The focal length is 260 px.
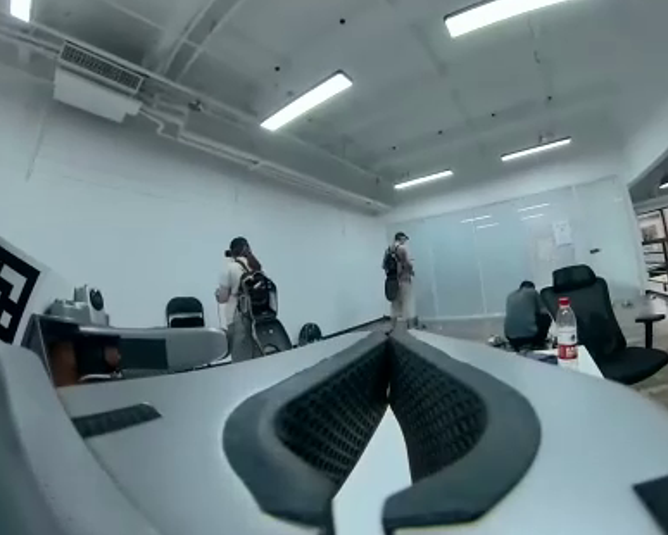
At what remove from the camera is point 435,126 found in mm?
4009

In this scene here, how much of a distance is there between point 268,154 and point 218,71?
4.480 feet

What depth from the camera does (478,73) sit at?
100.44 inches

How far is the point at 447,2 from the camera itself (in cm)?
158.0

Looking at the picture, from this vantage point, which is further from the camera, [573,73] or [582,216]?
[582,216]

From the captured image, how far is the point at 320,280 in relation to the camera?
4.95m

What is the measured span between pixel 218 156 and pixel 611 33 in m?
5.62

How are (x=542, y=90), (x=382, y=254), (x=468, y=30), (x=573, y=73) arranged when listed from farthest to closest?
(x=382, y=254) → (x=542, y=90) → (x=573, y=73) → (x=468, y=30)

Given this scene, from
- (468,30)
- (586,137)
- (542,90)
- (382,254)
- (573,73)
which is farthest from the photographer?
(382,254)

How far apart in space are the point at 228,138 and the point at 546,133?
560.9 centimetres

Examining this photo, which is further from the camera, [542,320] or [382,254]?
[382,254]

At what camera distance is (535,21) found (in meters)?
1.49

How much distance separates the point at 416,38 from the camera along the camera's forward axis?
2.14 metres

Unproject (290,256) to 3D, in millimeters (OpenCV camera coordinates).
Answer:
(-732, -179, 4517)

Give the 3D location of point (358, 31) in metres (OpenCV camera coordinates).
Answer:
(0.147, -2.558, 2.128)

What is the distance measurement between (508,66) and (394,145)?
274.0 centimetres

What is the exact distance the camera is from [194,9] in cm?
156.1

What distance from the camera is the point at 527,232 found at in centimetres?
408.2

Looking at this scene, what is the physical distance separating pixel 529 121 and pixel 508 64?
1399 mm

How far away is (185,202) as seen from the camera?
3.33m

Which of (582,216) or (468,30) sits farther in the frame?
(582,216)

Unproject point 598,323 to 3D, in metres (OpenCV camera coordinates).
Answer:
(1.701, 0.499, 1.232)

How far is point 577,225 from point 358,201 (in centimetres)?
448.8
